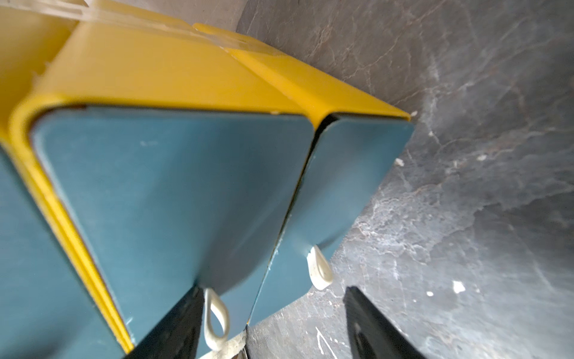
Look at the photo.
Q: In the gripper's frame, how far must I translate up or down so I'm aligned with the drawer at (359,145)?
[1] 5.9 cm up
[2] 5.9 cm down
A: 1
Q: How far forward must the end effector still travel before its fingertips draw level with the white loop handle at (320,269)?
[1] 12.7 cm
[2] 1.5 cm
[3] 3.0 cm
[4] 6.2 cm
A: 3
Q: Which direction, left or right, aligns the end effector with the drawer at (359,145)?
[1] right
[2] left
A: 1
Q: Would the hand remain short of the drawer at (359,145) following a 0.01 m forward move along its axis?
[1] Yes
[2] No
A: 1
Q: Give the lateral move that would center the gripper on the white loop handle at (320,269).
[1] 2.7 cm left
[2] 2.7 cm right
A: 2
